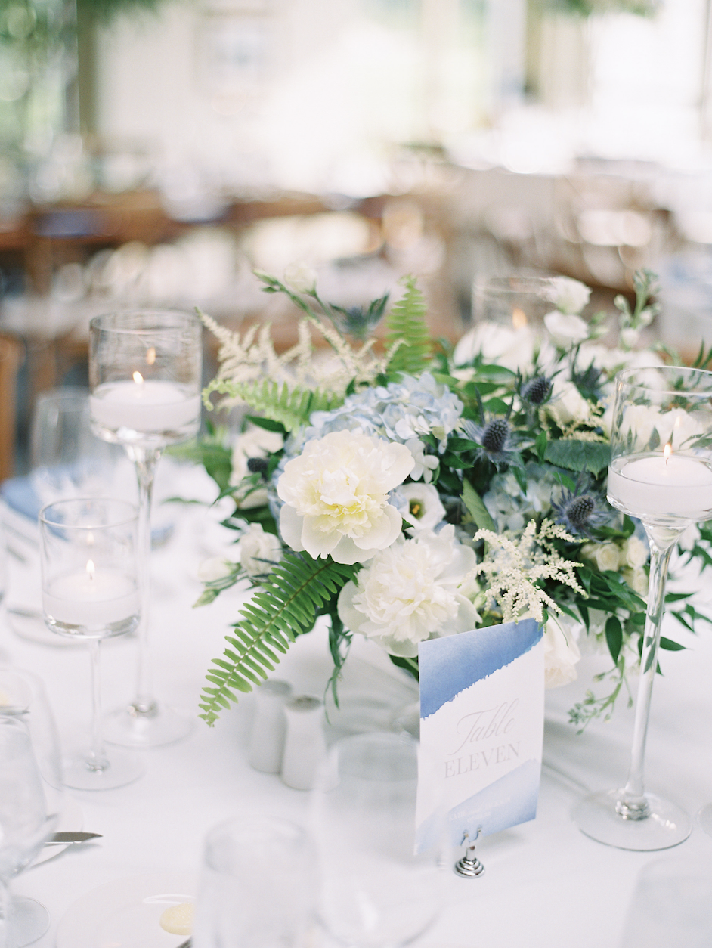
How far off is the salt shaker seen at (268, 726) from whoever took this picture?
Answer:
99.6cm
How far off is the tall stemmed glass candle holder seen at (146, 428) from whoever took this picture?
Answer:
104.1cm
How far off is the blue watercolor table number card seen at (480, 731) from whoever took this picture?
Answer:
92.7cm
How far off is the floating candle seen at (145, 405) from whoever took this picture?
Answer:
103.5cm
How far off is the point at (397, 701) from whoever took this picture?
Answer:
109.6cm
